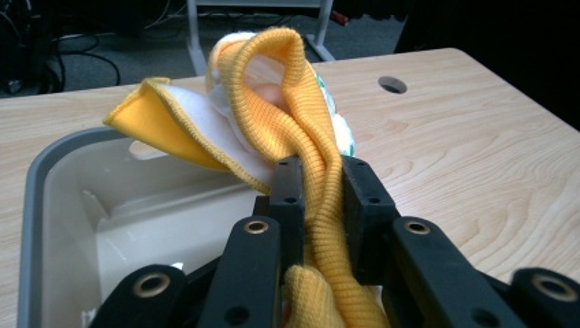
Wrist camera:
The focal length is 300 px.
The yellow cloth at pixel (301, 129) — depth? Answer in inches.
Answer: Roughly 4.6 in.
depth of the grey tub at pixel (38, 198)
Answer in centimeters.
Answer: Around 17.7 cm.
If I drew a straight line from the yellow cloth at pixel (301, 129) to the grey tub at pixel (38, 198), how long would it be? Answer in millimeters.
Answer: approx 171 mm
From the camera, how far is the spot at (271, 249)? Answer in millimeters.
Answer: The spot at (271, 249) sits about 63 mm away.
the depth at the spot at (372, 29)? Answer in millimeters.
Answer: Close to 2184 mm.
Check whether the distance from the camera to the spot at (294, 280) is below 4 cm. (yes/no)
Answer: No
